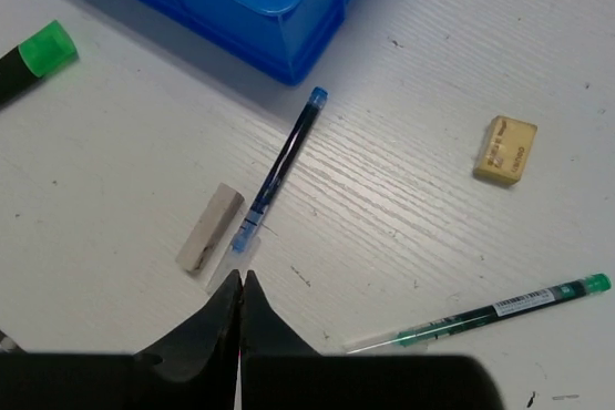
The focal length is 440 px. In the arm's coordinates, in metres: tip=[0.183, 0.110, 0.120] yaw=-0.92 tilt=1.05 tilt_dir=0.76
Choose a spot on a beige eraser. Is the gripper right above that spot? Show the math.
Beige eraser: pixel (219, 213)
Where the gripper would land: (284, 287)
Error right in the picture: about -0.035 m
Error up in the picture: about 0.042 m
Picture right, in the arm's axes = (cos(yaw), sin(yaw)) = (cos(-0.92), sin(-0.92)) = (0.606, -0.796)
Picture up, in the arm's axes = (-sin(yaw), cos(yaw)) = (0.796, 0.606)
Move = error right * picture right + error up * picture up = -0.035 * (0.606, -0.796) + 0.042 * (0.796, 0.606) = (0.012, 0.053) m
New position = tip + move = (0.183, 0.110) + (0.012, 0.053) = (0.195, 0.163) m
Length of the move = sqrt(0.012^2 + 0.053^2) = 0.054 m
Lined up (within 0.02 m)? 0.054 >= 0.02, so no
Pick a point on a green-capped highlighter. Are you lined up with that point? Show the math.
Green-capped highlighter: pixel (42, 53)
Where the gripper would land: (284, 287)
Error right in the picture: about -0.162 m
Error up in the picture: about 0.156 m
Picture right, in the arm's axes = (cos(yaw), sin(yaw)) = (cos(-0.92), sin(-0.92)) = (0.606, -0.796)
Picture up, in the arm's axes = (-sin(yaw), cos(yaw)) = (0.796, 0.606)
Move = error right * picture right + error up * picture up = -0.162 * (0.606, -0.796) + 0.156 * (0.796, 0.606) = (0.026, 0.223) m
New position = tip + move = (0.183, 0.110) + (0.026, 0.223) = (0.209, 0.333) m
Length of the move = sqrt(0.026^2 + 0.223^2) = 0.225 m
Lined up (within 0.02 m)? 0.225 >= 0.02, so no
